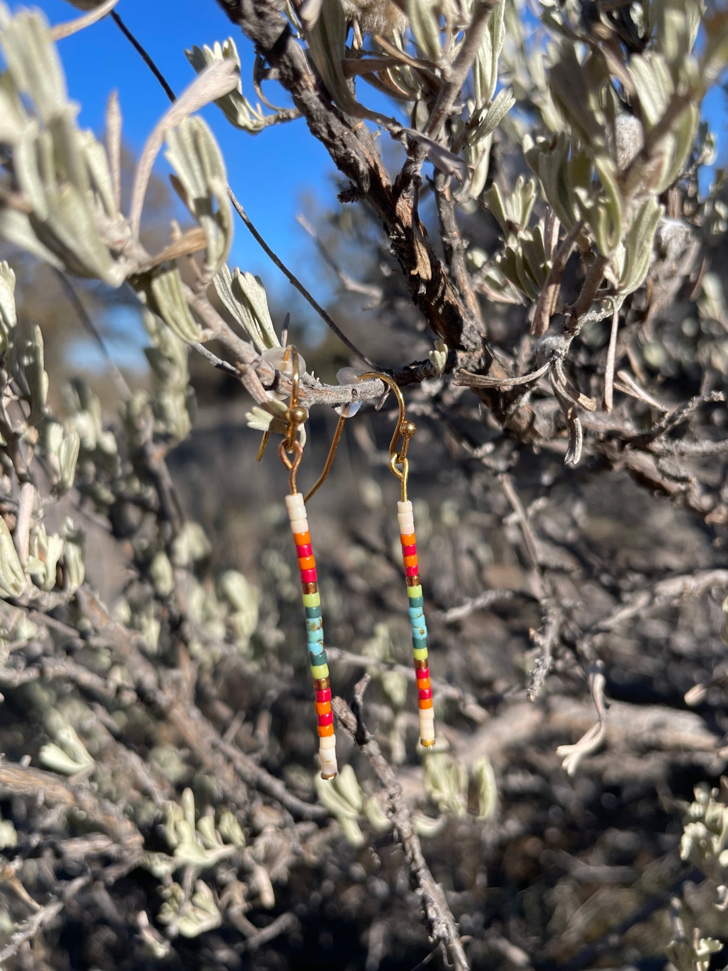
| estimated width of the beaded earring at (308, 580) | 2 millimetres. |
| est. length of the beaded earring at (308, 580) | 51 millimetres. |
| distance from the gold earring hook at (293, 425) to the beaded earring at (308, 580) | 21 millimetres. |
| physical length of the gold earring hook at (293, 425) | 16 millimetres. |
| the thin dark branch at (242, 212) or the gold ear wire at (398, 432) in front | The thin dark branch. |
